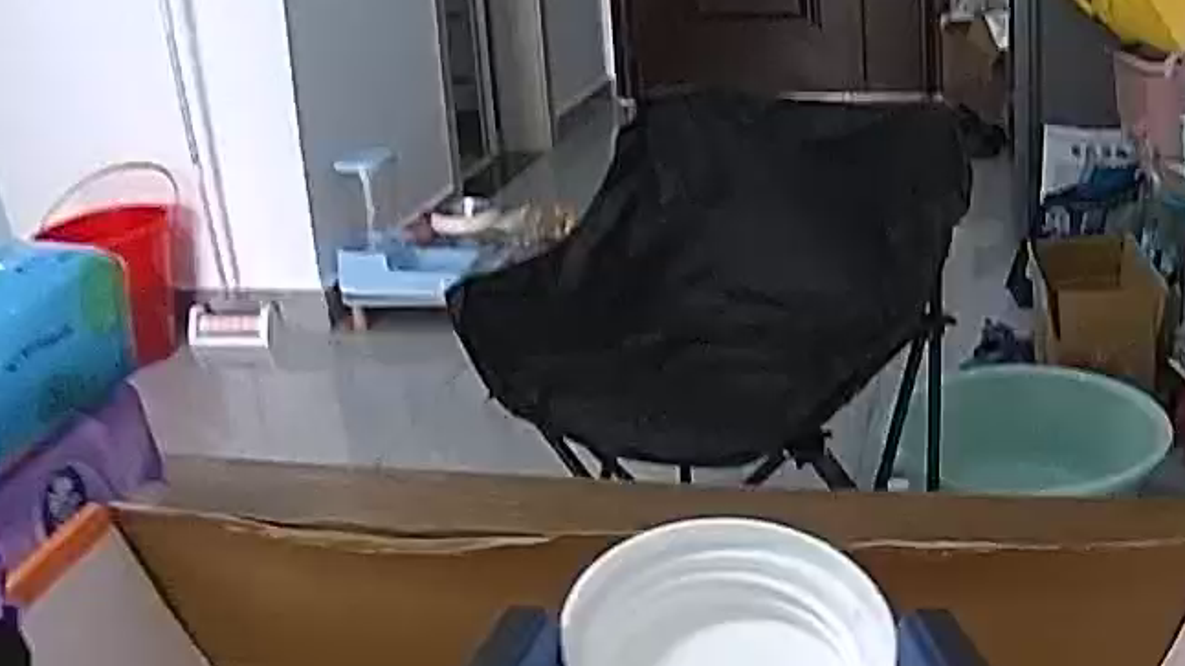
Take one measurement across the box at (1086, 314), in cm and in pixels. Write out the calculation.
True span ≈ 19.9 cm
Endpoints: (1042, 314), (1163, 314)
Span in pixels = 1163 − 1042 = 121 px
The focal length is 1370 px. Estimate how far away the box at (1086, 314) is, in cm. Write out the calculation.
Depth = focal length × true span / span in pixels = 1370 × 19.9 / 121 = 225.3 cm
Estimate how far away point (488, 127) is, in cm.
385.5
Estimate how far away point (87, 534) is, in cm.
37.0
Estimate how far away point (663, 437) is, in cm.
145.4
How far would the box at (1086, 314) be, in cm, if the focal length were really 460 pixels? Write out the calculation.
Depth = focal length × true span / span in pixels = 460 × 19.9 / 121 = 75.7 cm
